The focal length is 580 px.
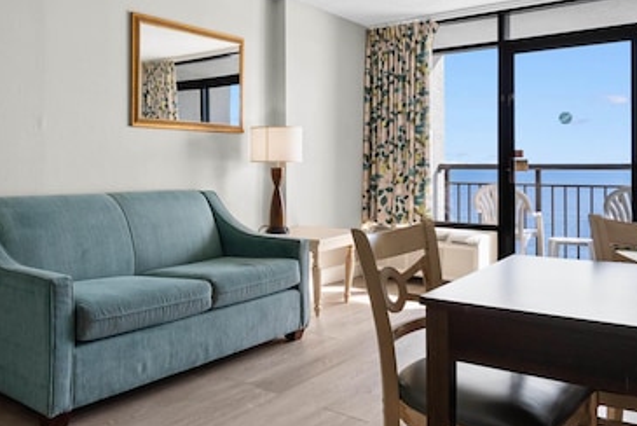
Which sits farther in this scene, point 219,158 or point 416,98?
point 416,98

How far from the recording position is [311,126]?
16.6 ft

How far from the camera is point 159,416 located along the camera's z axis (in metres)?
2.50

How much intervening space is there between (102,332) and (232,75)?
2448 mm

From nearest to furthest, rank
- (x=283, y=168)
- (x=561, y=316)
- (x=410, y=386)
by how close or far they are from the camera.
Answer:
(x=561, y=316) → (x=410, y=386) → (x=283, y=168)

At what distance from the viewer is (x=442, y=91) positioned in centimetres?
626

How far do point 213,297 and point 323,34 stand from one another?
9.91 feet

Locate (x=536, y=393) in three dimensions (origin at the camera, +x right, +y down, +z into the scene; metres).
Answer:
(0.51, 0.43, 1.52)

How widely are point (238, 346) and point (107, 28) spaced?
6.69 ft

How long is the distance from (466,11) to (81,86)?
3.55 metres

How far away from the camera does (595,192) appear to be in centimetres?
597

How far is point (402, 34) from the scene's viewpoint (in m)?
5.55

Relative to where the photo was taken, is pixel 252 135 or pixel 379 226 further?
pixel 379 226

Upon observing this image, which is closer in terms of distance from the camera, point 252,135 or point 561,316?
point 561,316

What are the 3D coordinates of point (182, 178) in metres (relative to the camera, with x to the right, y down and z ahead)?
(-0.95, -0.24, 3.95)

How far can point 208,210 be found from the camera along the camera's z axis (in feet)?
12.7

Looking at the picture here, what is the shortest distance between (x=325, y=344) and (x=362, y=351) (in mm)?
242

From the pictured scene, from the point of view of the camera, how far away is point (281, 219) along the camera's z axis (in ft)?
14.2

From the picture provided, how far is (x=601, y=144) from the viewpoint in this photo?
18.6 feet

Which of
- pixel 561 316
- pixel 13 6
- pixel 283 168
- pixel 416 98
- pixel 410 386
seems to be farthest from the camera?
pixel 416 98

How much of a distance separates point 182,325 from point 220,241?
1117 millimetres

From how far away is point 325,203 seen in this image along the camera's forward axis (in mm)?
5297

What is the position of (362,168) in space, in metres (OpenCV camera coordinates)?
(0.41, -0.45, 5.84)
